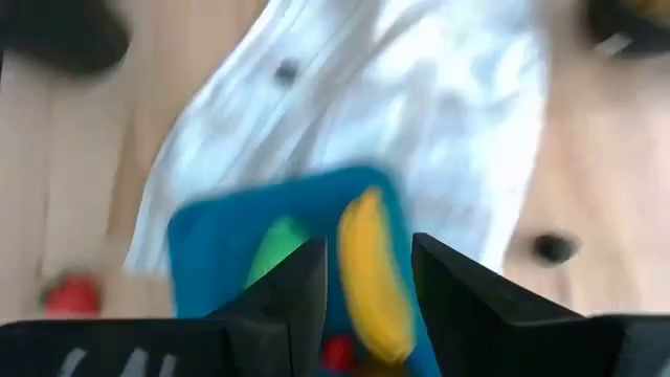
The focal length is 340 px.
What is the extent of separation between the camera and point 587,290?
0.240 meters

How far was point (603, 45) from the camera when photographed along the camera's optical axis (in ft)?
0.853

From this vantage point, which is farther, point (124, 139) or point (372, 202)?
point (124, 139)

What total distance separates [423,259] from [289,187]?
114 mm

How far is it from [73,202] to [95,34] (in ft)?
0.446

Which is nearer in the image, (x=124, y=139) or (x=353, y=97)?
(x=353, y=97)

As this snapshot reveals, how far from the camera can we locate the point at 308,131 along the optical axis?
0.852 feet

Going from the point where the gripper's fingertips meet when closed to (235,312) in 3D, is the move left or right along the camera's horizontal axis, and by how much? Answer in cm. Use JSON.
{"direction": "left", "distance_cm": 2.9}

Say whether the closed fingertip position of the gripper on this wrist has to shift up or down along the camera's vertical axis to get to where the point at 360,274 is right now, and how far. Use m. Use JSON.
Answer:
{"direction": "down", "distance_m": 0.032}

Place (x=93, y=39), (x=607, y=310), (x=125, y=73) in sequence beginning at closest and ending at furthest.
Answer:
(x=607, y=310)
(x=93, y=39)
(x=125, y=73)

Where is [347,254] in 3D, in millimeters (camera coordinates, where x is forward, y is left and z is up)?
(208, -3, -40)

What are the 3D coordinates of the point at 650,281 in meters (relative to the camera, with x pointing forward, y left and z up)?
(0.239, -0.220, -0.065)

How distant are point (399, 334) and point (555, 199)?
0.534 feet

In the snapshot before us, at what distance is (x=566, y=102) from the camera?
26.8cm

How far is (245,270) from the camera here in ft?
0.702

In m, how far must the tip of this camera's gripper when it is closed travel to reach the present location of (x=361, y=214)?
0.093

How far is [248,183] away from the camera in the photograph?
0.260 meters

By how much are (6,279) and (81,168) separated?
100 mm

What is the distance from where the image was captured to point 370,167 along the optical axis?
7.31 inches

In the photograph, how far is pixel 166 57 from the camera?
0.967ft

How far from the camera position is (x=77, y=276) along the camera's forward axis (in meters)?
0.255

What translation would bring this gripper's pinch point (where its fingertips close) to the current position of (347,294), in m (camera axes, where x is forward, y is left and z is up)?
(0.106, 0.007, -0.048)

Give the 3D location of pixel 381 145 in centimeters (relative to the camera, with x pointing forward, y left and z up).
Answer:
(24.3, -2.9, 3.2)

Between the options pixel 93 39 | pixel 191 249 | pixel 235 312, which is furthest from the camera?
pixel 93 39

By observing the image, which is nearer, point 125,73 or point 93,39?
point 93,39

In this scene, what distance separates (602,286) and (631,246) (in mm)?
37

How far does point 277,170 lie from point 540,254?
20.0cm
